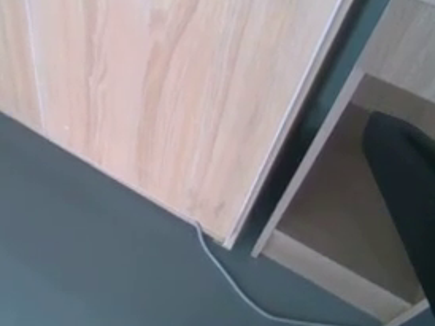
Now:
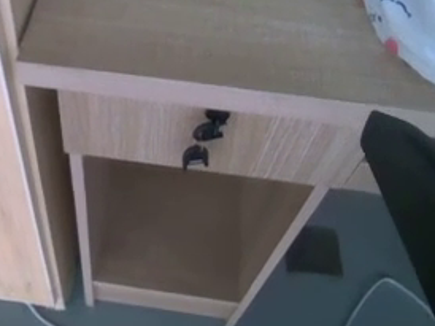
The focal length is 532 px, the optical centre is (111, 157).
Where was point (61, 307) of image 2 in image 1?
[228, 246]
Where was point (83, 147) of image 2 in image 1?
[376, 67]
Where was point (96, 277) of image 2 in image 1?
[279, 226]
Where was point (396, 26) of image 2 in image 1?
out of view
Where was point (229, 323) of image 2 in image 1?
out of view
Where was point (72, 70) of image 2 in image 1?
out of view
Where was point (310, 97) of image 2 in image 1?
out of view
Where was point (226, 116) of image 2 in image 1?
out of view
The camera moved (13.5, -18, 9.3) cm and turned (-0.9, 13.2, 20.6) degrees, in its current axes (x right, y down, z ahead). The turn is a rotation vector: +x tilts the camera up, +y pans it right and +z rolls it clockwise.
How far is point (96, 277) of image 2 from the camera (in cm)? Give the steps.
In image 1: (279, 226)
Lens distortion: small
Without the rotation = (279, 226) rotated by (0.9, -13.2, -20.6) degrees = (165, 175)
Shift in y = 175 − 277 = -102 px
Pixels from centre = 175 − 157 = 18 px
Depth = (focal length × move down − pixels from centre × move ahead) / shift = (532 × (-18) − 18 × 9.3) / (-102) = (-9576 − 167.4) / (-102) = -9743.4 / (-102) = 95.5 cm
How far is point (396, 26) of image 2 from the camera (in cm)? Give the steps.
In image 1: out of view, so can't triangulate
Depth ≈ 44.3 cm
